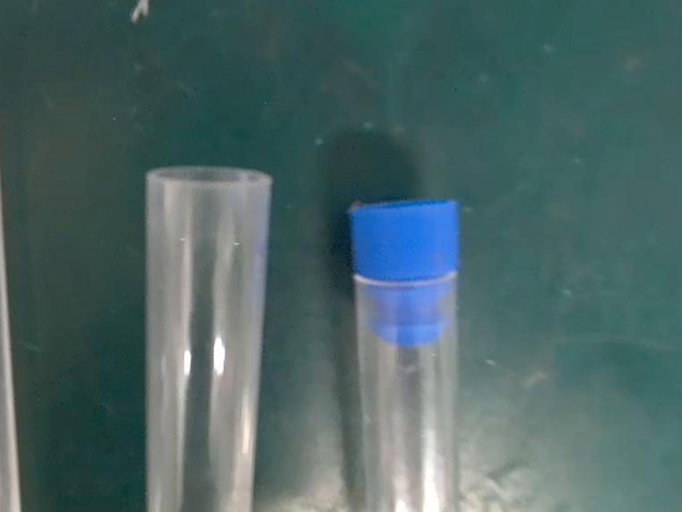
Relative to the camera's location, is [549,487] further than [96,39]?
Yes

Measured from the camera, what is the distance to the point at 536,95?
4.18 inches

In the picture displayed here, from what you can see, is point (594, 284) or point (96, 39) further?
point (594, 284)

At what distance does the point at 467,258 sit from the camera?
10.7 cm

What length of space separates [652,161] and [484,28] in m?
0.034

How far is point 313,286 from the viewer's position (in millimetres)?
101

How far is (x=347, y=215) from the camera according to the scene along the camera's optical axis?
10.1 centimetres

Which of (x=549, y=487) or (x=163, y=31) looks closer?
(x=163, y=31)

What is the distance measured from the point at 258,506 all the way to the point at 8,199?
2.55 inches

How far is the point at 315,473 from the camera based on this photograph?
4.15 inches

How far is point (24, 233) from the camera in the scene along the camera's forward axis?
3.49 inches

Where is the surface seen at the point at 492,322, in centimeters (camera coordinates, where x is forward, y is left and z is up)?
(10.9, -2.3, -1.0)

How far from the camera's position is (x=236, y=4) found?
0.305 feet

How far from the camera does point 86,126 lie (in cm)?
8.9

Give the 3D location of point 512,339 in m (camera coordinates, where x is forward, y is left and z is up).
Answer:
(0.111, -0.027, -0.013)

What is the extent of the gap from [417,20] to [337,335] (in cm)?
4.8
